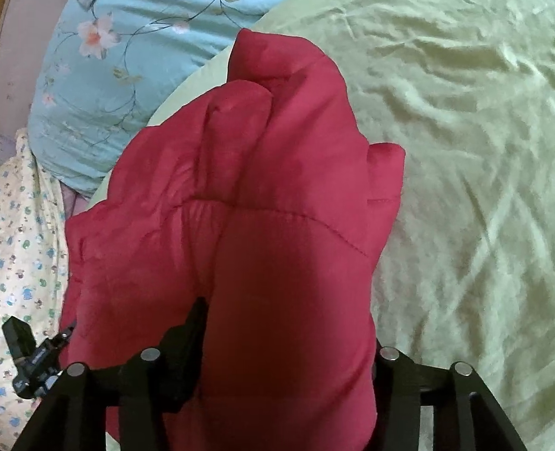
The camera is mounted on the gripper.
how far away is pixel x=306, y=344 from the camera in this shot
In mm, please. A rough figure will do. 72
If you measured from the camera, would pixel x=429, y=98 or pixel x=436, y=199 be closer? pixel x=436, y=199
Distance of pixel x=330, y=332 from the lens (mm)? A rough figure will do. 74
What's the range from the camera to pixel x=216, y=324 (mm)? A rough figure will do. 86
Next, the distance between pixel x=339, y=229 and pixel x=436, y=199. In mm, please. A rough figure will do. 68
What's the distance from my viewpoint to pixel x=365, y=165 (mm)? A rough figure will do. 112
